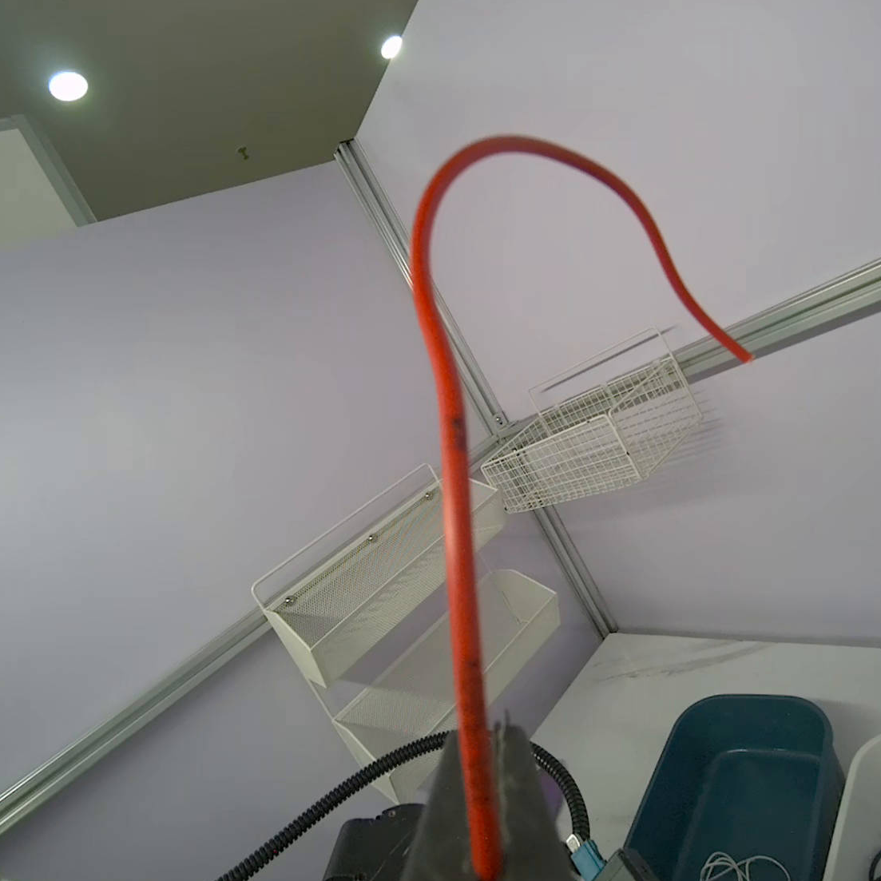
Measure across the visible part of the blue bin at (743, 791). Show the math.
Actual size ≈ 17.0 cm
Edge pixels: (644, 794), (831, 836)
Apparent size = √((831 − 644)² + (836 − 794)²) = 192 px
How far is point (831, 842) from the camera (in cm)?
44.1
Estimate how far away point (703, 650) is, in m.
0.799
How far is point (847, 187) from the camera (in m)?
0.484
